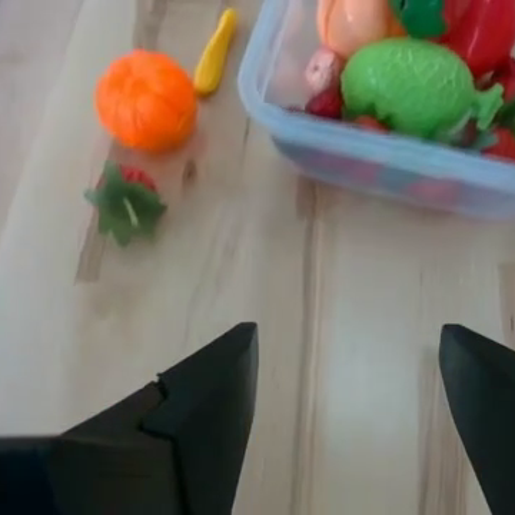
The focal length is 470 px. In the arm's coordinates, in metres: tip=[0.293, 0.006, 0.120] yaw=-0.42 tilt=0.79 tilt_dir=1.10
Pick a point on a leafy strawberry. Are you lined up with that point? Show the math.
Leafy strawberry: at (128, 200)
Spot straight below the gripper: (320, 411)
Gap right in the picture ≈ -0.093 m
Gap up in the picture ≈ 0.093 m
Picture right, in the arm's axes = (cos(yaw), sin(yaw)) = (cos(-0.42), sin(-0.42)) = (0.913, -0.408)
Picture up, in the arm's axes = (-sin(yaw), cos(yaw)) = (0.408, 0.913)
Move = gap right × picture right + gap up × picture up = -0.093 × (0.913, -0.408) + 0.093 × (0.408, 0.913) = (-0.047, 0.123) m
Goal = tip + move = (0.293, 0.006) + (-0.047, 0.123) = (0.246, 0.129) m
Distance to move = √((-0.047)² + 0.123²) = 0.132 m
Lined up (within 0.02 m)? 0.132 ≥ 0.02, so no
